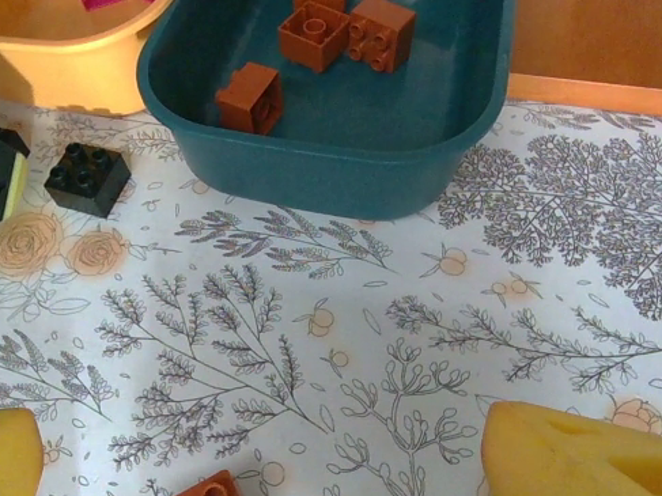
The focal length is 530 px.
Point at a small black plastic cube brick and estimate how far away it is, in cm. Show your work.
Location: (90, 177)
Endpoints: (52, 168), (121, 189)
Apparent span = sqrt((121 - 52)**2 + (189 - 168)**2) = 72 px
Real span ~ 3.7 cm
Depth = focal length * real span / apparent span = 530 * 3.7 / 72 = 27.2 cm
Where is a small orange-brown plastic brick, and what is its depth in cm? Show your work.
Location: (382, 26)
Endpoints: (373, 69), (386, 1)
Apparent span = sqrt((386 - 373)**2 + (69 - 1)**2) = 69 px
Real span ~ 3.8 cm
Depth = focal length * real span / apparent span = 530 * 3.8 / 69 = 29.2 cm
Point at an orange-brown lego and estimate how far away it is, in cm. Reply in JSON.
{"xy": [249, 102], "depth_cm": 27.1}
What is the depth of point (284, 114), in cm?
30.5
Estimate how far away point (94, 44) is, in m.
0.254
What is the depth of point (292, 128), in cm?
30.0
